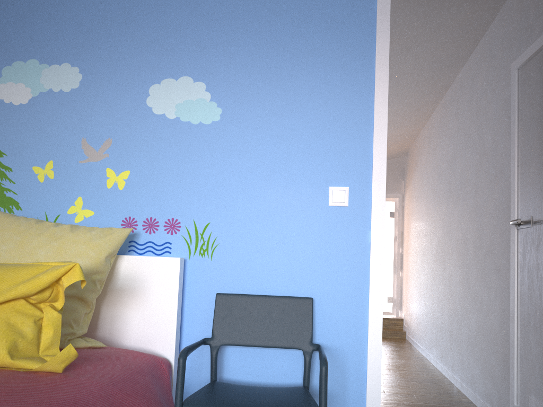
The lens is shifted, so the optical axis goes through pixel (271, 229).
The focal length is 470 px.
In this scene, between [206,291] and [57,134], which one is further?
[57,134]

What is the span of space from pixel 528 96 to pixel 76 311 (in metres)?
2.57

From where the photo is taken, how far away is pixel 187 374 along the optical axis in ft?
6.41

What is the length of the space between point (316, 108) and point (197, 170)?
570 mm

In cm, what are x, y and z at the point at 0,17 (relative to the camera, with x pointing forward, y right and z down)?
(220, -127, -99)

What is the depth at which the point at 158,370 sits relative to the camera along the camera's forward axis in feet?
5.74

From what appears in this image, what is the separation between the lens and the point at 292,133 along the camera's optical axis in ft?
6.49

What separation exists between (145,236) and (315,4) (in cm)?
124

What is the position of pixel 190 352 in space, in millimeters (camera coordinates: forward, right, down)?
(1570, -272, 411)

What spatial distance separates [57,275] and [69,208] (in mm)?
739

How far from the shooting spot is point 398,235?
27.0 feet

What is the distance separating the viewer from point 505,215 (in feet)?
11.0

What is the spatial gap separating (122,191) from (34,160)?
1.46ft

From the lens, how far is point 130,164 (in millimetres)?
2060

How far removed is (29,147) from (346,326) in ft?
5.27

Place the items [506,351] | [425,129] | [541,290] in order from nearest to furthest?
[541,290] → [506,351] → [425,129]

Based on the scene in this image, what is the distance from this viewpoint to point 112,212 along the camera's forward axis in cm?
205

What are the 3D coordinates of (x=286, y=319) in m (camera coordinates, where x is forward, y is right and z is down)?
(1.86, 0.06, 0.36)

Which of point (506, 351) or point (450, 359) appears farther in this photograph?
point (450, 359)

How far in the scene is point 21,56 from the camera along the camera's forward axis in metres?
2.17

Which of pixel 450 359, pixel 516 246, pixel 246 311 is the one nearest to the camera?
pixel 246 311

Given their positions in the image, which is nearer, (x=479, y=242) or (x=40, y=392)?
(x=40, y=392)

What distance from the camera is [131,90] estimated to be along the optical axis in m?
2.09
